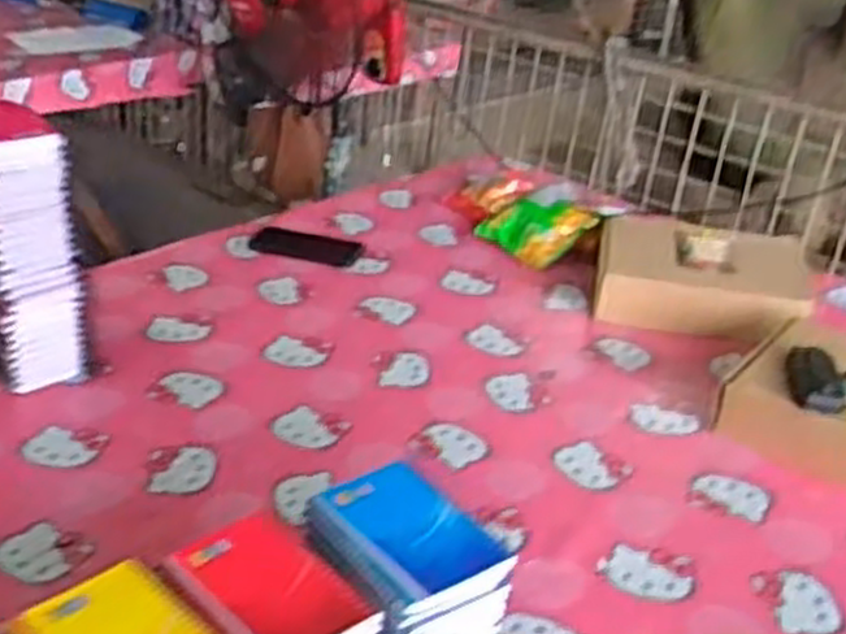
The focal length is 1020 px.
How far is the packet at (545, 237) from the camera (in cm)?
152.7
